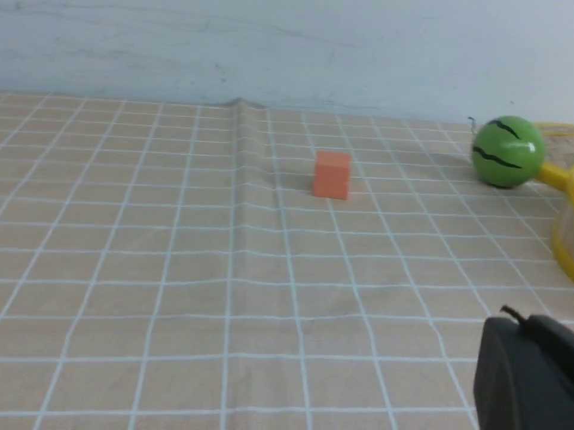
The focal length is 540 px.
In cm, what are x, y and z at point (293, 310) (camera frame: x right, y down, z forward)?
(0.4, 6.8, 38.2)

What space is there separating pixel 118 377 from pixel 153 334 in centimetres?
4.0

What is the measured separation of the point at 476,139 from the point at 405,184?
93 millimetres

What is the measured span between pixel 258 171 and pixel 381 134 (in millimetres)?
219

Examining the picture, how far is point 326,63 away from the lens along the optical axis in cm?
74.8

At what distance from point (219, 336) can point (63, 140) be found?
36.5 centimetres

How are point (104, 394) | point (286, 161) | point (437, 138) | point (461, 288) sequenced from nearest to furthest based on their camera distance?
1. point (104, 394)
2. point (461, 288)
3. point (286, 161)
4. point (437, 138)

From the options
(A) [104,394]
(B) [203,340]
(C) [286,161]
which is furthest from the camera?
(C) [286,161]

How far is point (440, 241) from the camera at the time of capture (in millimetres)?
482

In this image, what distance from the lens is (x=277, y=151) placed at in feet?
2.075

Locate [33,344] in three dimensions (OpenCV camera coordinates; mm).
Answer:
(-155, 80, 337)

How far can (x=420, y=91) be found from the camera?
0.773 meters

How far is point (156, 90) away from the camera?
2.475ft

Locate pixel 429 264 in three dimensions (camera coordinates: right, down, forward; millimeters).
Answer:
(119, 41, 447)

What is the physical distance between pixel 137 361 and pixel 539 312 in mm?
297

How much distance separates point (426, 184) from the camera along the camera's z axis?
0.586 meters

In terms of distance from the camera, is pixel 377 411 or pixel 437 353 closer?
pixel 377 411

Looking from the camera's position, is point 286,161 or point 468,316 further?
point 286,161

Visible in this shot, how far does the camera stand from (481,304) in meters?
0.405

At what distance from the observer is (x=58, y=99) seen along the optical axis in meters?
0.722

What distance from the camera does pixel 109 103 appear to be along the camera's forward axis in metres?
0.729

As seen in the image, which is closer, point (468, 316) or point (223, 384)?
point (223, 384)

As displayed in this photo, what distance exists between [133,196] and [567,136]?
534mm
